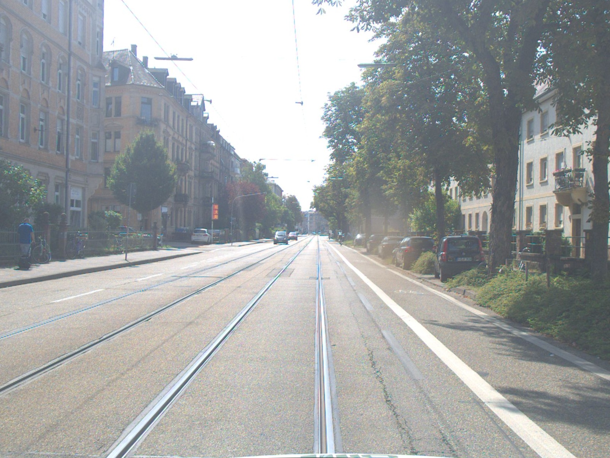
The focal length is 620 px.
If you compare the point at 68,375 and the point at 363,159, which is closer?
the point at 68,375

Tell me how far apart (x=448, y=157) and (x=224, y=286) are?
35.9 ft

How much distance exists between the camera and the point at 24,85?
117 ft

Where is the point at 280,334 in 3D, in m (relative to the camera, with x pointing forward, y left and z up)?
(9.40, 0.37, -1.52)

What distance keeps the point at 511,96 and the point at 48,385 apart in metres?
13.6

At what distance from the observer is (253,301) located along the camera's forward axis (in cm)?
1374

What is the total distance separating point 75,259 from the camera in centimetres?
2726

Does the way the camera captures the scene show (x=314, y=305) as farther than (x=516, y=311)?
Yes

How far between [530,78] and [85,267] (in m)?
16.7

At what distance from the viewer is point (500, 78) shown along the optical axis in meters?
15.4

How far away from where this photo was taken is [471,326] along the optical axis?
1081 centimetres

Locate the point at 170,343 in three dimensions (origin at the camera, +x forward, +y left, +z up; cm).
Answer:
(856, 185, -150)

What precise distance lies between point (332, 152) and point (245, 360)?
5125 centimetres

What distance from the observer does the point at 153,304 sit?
12709 mm

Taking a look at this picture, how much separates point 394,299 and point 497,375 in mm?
7956

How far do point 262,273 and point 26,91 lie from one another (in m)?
22.0

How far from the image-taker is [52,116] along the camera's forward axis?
39201mm

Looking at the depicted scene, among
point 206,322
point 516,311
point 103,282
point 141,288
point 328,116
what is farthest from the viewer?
point 328,116

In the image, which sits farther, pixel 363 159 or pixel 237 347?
pixel 363 159

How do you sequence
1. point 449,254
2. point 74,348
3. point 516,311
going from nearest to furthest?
point 74,348 < point 516,311 < point 449,254

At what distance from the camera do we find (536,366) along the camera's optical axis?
24.7 feet

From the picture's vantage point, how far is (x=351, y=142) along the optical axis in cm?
5506

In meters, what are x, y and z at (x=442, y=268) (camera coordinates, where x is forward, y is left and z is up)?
(21.13, -4.75, -1.29)
